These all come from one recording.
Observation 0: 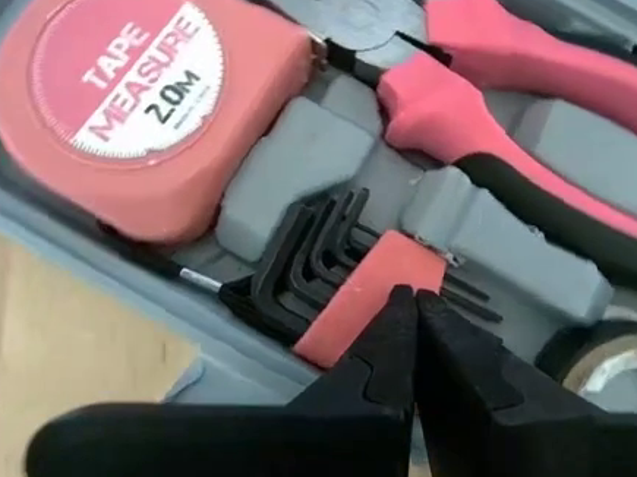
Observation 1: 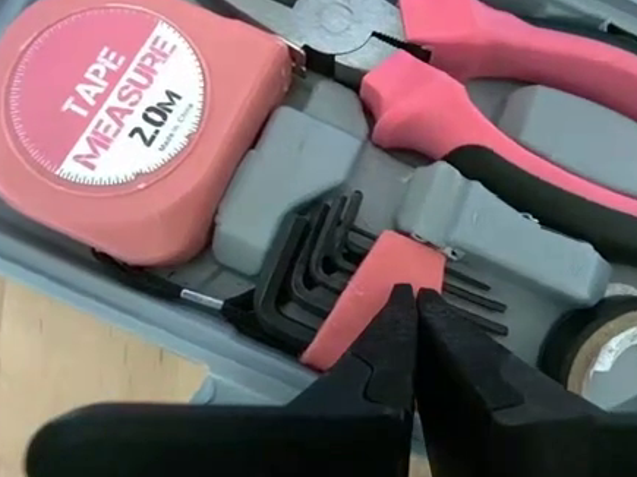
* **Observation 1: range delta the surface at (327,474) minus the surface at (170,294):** -7.3 centimeters.
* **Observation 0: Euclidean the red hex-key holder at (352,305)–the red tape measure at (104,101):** 6.9 centimeters.
